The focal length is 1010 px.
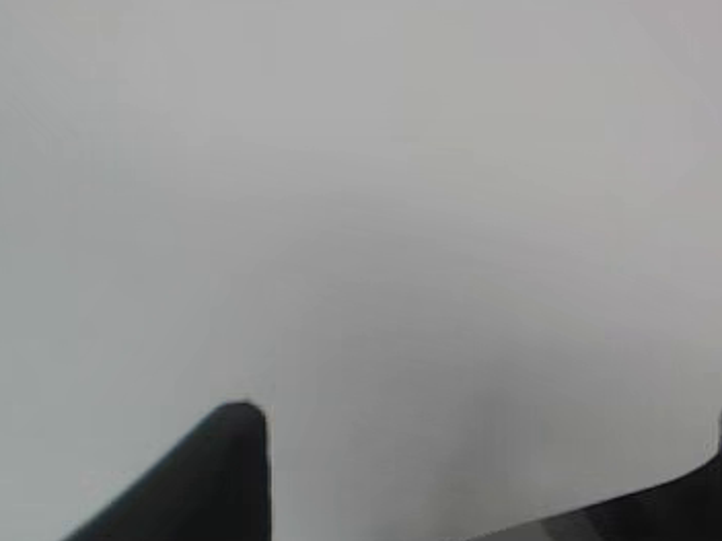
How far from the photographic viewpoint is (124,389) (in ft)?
1.110

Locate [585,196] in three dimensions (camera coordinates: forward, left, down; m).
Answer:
(0.332, -0.075, -0.025)

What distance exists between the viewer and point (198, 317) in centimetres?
33.7

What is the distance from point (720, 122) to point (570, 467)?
0.416ft

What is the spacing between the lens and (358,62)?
33.0 centimetres

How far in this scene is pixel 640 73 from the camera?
0.328 m

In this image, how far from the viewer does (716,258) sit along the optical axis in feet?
1.091

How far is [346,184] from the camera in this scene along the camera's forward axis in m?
0.333

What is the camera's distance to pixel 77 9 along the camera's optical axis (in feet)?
1.084

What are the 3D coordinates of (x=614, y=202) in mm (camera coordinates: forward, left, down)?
(332, -85, -23)

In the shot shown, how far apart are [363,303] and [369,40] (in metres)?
0.086

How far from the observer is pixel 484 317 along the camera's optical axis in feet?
1.100

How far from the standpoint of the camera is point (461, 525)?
0.337 meters

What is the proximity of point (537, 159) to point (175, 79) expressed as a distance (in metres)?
0.120

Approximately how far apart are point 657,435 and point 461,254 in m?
0.090

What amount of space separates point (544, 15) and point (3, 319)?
0.653 ft

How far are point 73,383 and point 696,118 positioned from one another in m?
0.221

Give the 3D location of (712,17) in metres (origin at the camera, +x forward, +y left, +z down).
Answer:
(0.326, -0.118, -0.085)
